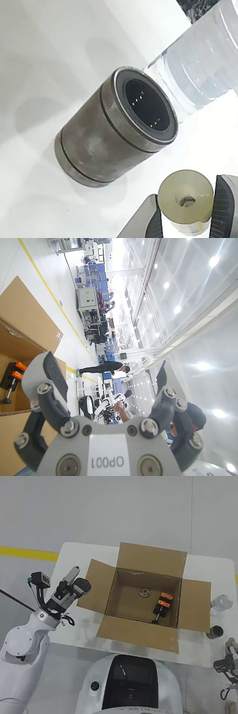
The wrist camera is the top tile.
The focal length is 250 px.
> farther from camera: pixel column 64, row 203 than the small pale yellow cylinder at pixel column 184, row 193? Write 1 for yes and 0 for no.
1
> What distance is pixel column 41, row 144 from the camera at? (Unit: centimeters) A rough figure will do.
18 cm.
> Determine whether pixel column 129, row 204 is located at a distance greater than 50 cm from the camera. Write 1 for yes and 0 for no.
0
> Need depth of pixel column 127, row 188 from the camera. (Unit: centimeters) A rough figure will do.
21 cm, roughly.
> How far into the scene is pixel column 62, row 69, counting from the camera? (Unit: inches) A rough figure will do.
Maybe 9 in.
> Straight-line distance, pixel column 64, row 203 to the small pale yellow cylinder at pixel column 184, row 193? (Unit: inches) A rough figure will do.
Around 4 in, point to point.
